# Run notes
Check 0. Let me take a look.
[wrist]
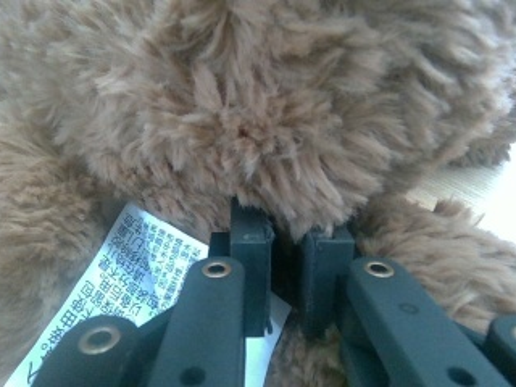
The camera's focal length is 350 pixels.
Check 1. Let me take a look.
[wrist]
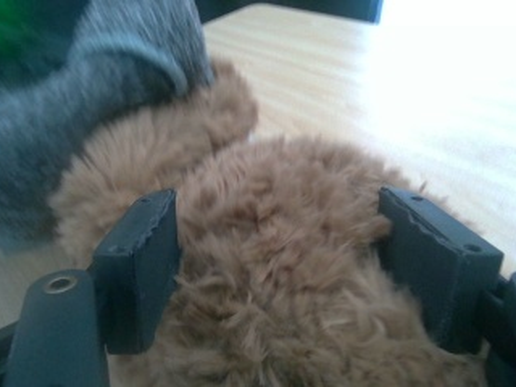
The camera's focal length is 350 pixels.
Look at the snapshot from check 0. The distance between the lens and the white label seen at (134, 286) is 100 millimetres.
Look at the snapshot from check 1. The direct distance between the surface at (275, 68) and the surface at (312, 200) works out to 363 millimetres.
